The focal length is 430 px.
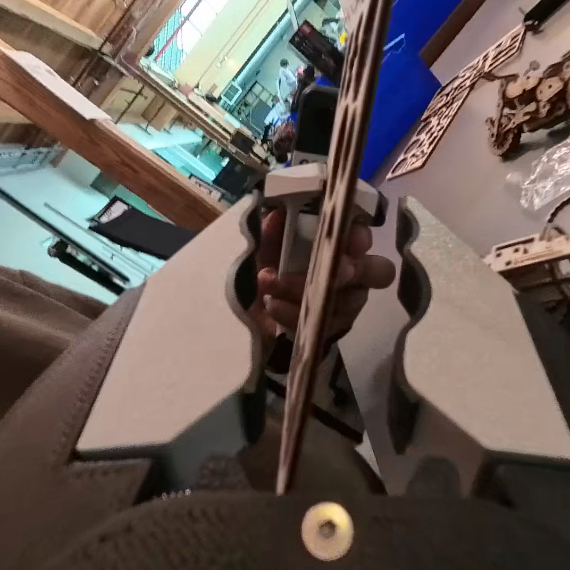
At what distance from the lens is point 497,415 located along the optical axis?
66mm

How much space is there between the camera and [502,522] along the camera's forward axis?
0.170 feet

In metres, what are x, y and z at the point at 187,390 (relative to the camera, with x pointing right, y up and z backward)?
(-0.015, -0.017, -0.075)

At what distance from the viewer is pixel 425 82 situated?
2.060 ft

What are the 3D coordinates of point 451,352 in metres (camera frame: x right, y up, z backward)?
(0.031, -0.012, -0.076)

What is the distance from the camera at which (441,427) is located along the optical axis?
6.9 centimetres

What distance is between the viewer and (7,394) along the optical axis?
278 mm

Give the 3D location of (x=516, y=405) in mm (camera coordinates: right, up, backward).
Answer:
(37, -19, -67)

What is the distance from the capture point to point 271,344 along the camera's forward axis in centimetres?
31.6

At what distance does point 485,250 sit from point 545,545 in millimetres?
285

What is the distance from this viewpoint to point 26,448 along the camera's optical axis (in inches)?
2.76

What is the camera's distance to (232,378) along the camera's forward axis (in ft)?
0.250

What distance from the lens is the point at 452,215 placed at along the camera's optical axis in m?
0.375
